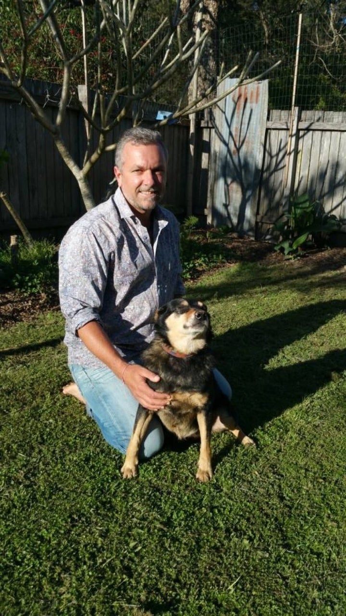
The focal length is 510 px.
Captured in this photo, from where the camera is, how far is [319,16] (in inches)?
436

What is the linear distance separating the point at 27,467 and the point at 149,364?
36.8 inches

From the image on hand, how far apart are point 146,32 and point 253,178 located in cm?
475

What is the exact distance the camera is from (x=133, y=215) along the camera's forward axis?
121 inches

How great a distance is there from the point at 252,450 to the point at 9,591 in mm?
1634

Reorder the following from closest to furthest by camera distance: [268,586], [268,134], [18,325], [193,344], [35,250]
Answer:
1. [268,586]
2. [193,344]
3. [18,325]
4. [35,250]
5. [268,134]

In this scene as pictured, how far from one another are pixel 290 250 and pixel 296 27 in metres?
5.11

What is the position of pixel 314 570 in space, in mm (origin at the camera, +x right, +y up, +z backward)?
(644, -1190, -2307)

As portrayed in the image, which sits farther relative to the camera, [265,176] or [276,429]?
[265,176]

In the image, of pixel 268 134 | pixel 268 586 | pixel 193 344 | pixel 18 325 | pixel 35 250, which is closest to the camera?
pixel 268 586

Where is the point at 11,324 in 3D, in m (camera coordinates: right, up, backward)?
(-1.67, -0.17, -5.23)

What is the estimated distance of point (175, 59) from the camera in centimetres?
523

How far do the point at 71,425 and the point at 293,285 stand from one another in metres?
4.34

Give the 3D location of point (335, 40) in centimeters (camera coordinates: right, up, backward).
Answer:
(325, 536, -1016)

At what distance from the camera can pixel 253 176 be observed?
9.08 metres

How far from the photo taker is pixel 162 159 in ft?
9.81

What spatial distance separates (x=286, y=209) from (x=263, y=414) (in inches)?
229

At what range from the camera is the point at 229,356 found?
465 centimetres

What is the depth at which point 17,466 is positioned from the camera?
9.77 feet

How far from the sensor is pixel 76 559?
2.33 m

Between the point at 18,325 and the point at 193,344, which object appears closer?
the point at 193,344

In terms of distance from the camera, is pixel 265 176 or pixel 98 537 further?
pixel 265 176

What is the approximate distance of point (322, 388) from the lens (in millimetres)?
4094
